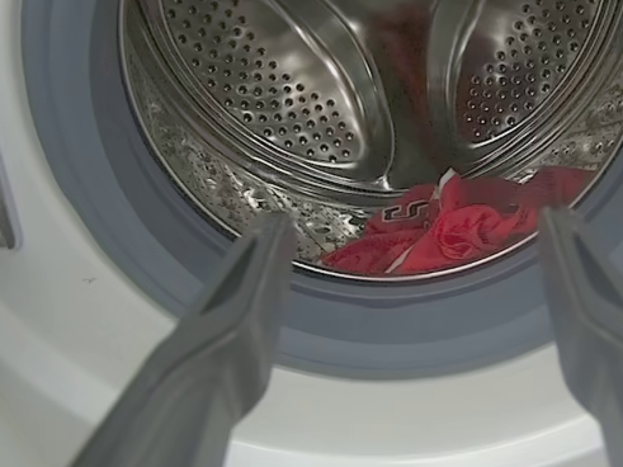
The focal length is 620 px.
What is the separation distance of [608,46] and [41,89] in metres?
0.575

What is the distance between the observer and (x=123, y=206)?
1.130 ft

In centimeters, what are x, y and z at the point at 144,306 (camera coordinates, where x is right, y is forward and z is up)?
(-9.3, 38.0, -4.1)

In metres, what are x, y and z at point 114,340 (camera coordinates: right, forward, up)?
(-0.112, 0.396, -0.062)

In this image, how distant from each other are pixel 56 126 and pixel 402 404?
0.256 meters

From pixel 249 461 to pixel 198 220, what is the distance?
0.524 feet

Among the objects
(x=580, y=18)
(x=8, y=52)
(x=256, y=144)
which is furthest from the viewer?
(x=256, y=144)

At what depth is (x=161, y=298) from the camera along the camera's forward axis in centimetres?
37.2

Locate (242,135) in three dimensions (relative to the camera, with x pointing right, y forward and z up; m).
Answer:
(-0.078, 0.742, 0.113)

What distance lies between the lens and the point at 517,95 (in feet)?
2.308

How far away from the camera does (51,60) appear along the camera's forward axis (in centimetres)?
30.3

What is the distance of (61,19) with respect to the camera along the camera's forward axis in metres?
0.292

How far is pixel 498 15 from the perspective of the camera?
0.651 meters

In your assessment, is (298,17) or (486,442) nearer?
(486,442)

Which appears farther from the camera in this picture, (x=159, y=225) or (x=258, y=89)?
(x=258, y=89)

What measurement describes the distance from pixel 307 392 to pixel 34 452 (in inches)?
6.63

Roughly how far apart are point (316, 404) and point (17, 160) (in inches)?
8.68

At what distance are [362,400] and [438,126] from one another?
1.354 ft

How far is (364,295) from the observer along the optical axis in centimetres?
43.8

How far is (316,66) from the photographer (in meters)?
0.698

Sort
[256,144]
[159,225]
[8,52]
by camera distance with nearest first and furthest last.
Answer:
[8,52], [159,225], [256,144]

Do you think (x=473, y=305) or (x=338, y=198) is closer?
(x=473, y=305)

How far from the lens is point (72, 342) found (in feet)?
1.309
